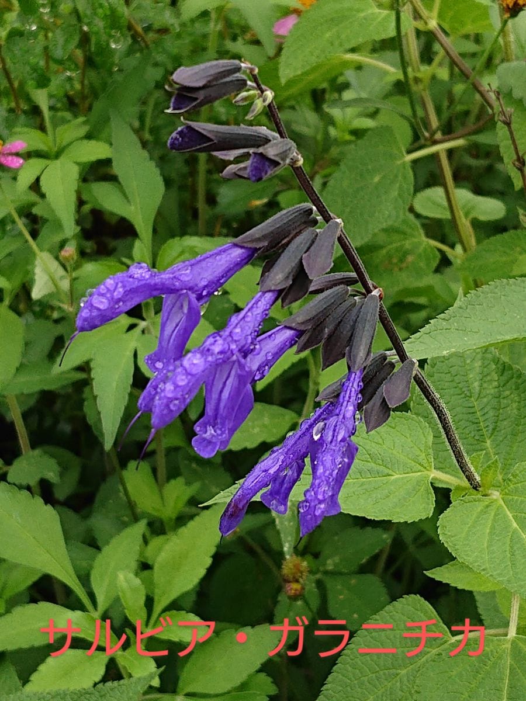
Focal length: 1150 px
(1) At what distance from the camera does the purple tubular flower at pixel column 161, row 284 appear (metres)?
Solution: 0.227 m
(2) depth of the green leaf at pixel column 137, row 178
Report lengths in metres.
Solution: 0.353 m
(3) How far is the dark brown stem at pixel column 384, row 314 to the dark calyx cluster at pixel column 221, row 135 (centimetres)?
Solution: 5.6 cm
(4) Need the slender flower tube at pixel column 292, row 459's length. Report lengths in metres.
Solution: 0.044 m
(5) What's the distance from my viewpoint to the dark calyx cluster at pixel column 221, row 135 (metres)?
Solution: 0.218 m
